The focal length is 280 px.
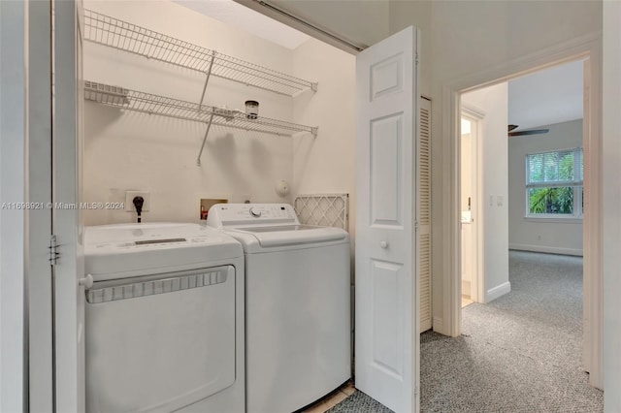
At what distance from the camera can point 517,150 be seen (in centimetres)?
638

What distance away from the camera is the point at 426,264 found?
226 cm

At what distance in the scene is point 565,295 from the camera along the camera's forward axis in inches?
124

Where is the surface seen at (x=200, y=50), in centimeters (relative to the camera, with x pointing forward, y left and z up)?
(191, 75, 107)

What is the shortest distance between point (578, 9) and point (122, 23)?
256 centimetres

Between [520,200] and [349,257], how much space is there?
6688 millimetres

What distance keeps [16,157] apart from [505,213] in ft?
12.9

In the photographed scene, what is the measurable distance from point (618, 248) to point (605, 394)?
0.39 m

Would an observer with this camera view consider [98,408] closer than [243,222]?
Yes

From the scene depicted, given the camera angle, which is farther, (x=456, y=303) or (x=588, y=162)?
(x=456, y=303)

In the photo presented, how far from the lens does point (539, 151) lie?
607cm

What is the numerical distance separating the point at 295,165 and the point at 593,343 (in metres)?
2.22

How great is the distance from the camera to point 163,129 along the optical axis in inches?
71.2

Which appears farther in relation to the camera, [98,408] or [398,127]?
[398,127]

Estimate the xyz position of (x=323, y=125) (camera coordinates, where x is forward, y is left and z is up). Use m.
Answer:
(2.13, -0.10, 0.62)

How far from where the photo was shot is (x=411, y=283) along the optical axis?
132 centimetres

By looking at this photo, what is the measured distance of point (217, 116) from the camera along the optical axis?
1.95 m

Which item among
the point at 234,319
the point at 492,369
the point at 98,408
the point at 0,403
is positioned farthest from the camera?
the point at 492,369

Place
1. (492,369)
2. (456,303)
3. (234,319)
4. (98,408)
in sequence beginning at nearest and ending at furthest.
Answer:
(98,408), (234,319), (492,369), (456,303)

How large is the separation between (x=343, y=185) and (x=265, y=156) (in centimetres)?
72

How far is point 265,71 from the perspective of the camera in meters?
2.25

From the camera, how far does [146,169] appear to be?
1.74 metres

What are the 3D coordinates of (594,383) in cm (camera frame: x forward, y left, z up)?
(159, -162, -101)
